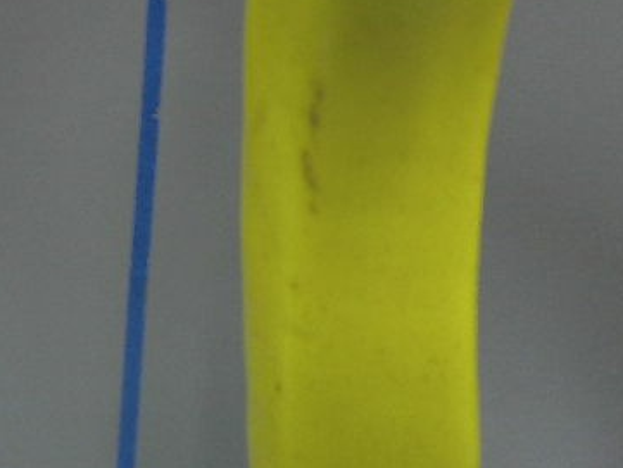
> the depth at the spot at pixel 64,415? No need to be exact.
around 0.43 meters
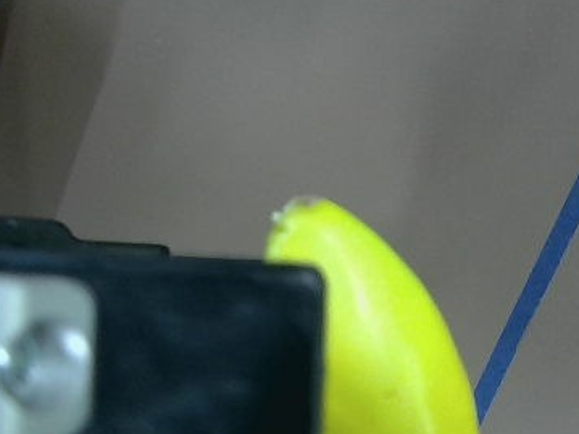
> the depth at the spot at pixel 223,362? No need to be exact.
around 0.08 meters
